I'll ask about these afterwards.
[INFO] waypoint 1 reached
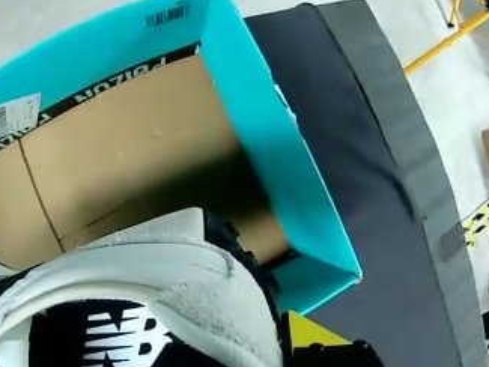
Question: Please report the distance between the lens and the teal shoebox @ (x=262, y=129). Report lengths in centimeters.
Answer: 29.2cm

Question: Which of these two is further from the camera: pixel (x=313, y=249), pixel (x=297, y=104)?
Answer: Pixel (x=297, y=104)

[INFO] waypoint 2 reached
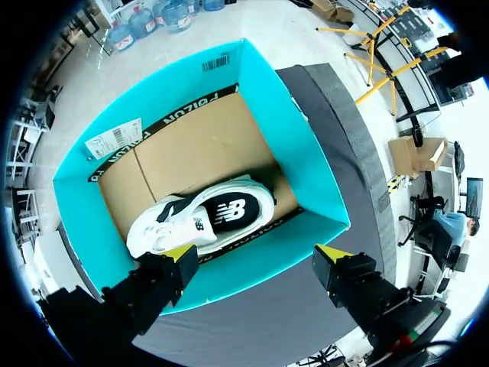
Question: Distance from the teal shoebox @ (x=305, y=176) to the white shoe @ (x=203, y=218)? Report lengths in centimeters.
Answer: 15.7cm

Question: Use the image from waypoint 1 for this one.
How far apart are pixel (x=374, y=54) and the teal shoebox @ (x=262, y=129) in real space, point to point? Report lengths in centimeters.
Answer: 27.7cm

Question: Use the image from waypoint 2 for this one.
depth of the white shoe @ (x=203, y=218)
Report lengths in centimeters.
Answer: 21.3cm

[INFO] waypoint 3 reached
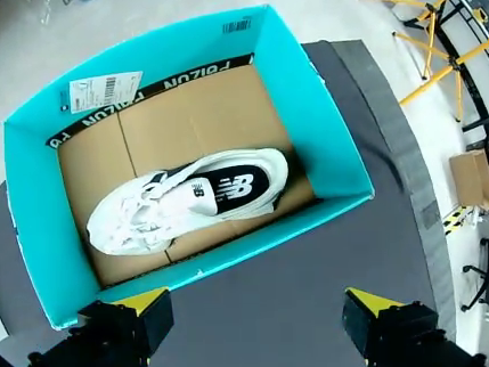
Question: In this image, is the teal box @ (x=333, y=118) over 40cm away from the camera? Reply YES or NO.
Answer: NO

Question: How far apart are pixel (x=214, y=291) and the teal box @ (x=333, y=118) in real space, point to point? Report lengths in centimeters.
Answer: 29.9cm

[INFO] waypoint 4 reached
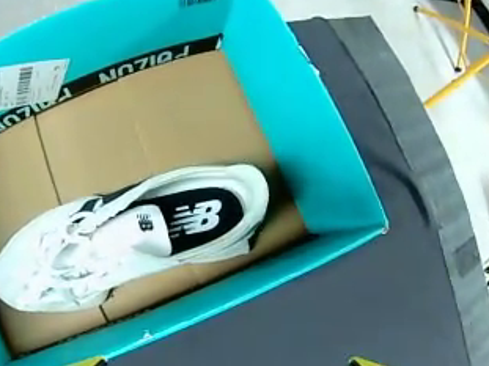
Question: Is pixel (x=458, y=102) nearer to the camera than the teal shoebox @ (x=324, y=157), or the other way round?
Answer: The teal shoebox @ (x=324, y=157)

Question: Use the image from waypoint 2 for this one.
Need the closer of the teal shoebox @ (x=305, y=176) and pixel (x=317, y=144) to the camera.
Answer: Pixel (x=317, y=144)

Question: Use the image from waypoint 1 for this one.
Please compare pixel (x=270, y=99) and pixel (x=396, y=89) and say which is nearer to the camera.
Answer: Pixel (x=270, y=99)

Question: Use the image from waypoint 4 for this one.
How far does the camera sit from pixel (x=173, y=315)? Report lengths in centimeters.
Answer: 23.0cm

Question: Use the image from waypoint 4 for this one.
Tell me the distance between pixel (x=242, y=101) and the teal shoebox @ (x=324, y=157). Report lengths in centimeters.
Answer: 15.7cm

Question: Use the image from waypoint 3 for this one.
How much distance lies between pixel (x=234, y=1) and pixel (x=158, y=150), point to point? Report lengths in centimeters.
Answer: 157.8cm

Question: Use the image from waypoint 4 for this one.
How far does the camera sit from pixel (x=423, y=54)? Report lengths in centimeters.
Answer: 160.6cm

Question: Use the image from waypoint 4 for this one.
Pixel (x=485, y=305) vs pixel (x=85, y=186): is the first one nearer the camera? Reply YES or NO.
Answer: NO

